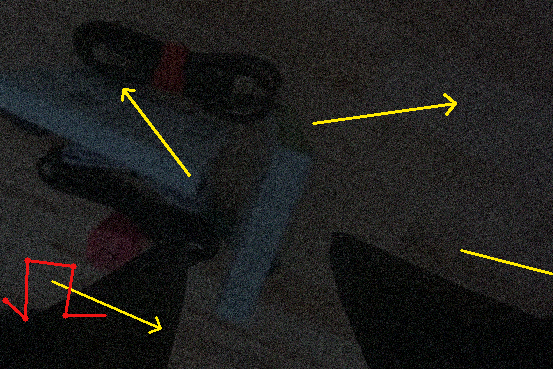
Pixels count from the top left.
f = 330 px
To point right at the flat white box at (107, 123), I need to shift 7.1 cm to the left and 2.7 cm up.
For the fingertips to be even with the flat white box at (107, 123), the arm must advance 6.9 cm.
